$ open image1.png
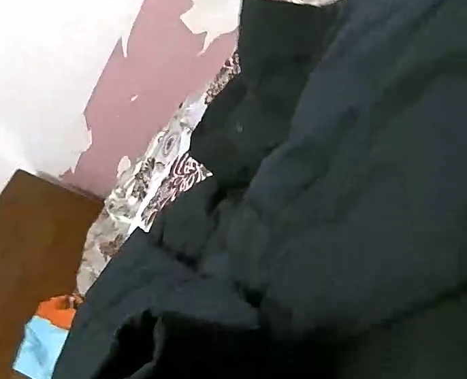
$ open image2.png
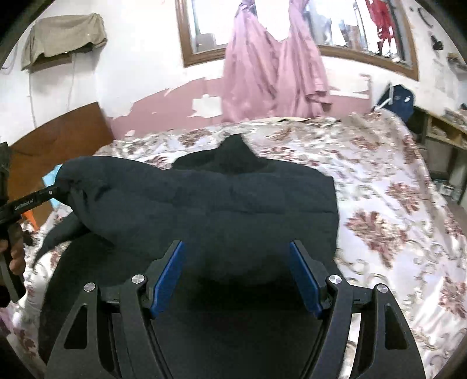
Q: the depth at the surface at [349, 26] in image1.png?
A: 25.8 cm
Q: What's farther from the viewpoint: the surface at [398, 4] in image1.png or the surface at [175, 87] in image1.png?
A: the surface at [175, 87] in image1.png
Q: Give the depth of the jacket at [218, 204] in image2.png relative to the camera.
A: 24.4 cm
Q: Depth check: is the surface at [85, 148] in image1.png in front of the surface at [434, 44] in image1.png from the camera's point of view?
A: no
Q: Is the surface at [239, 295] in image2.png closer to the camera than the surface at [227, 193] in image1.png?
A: yes
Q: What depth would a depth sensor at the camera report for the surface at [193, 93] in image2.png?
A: 105.0 cm
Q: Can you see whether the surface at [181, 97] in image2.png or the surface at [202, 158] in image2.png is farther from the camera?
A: the surface at [181, 97] in image2.png
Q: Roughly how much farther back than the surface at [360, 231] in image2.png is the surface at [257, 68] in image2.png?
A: 56.1 cm
